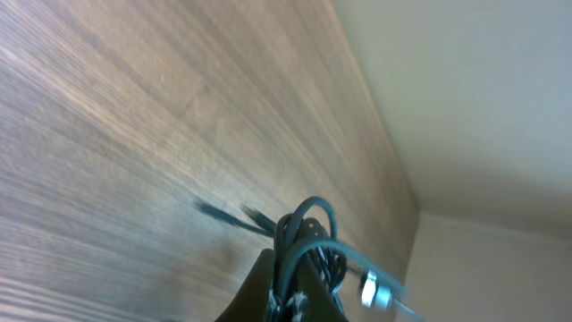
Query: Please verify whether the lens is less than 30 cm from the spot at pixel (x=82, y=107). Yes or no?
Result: yes
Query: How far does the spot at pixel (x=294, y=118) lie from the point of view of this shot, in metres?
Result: around 0.426 m
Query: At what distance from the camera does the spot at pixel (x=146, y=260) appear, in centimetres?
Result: around 27.0 cm
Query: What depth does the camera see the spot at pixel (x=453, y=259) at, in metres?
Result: around 0.917 m
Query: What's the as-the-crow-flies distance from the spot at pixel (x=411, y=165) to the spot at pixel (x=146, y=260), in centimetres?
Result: around 73.6 cm
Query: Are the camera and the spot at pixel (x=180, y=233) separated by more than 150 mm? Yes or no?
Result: yes
